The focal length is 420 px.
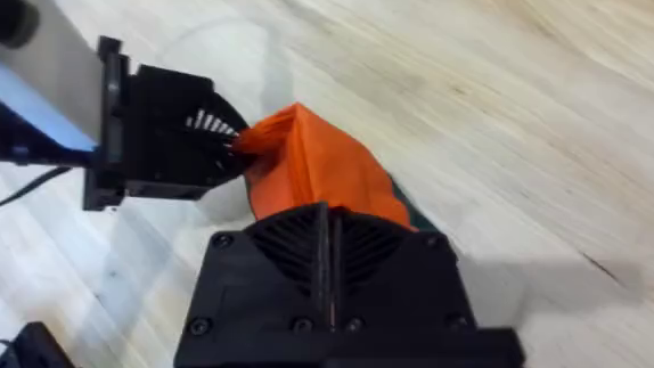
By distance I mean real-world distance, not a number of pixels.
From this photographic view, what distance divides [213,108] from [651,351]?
1.165 feet

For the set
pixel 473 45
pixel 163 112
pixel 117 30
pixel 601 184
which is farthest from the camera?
pixel 117 30

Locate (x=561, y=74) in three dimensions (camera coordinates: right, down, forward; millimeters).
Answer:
(196, -92, 349)

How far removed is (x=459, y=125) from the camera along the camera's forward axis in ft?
1.185

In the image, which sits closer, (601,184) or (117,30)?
(601,184)

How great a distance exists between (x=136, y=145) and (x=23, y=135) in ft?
0.192

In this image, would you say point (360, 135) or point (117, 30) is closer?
point (360, 135)

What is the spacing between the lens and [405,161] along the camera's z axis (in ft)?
1.204

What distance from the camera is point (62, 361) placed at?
0.405 metres

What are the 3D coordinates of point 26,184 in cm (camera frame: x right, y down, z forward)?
(-34.1, 0.0, 47.0)

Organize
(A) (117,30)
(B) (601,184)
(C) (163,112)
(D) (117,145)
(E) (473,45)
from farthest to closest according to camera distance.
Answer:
1. (A) (117,30)
2. (E) (473,45)
3. (B) (601,184)
4. (C) (163,112)
5. (D) (117,145)

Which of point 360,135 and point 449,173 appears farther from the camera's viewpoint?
point 360,135

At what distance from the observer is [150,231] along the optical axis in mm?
418

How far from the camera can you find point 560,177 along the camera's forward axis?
1.092ft

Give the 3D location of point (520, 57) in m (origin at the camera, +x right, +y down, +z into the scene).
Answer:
(0.167, -0.110, 0.360)

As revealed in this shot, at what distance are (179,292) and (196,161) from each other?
6.66 inches

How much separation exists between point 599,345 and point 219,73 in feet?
1.343

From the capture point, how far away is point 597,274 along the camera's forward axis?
313 millimetres

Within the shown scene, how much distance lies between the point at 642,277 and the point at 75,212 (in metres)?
0.519

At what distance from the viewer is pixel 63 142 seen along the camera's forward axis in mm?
239

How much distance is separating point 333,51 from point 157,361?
33.8 centimetres

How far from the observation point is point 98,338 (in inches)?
16.07

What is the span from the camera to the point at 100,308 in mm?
414
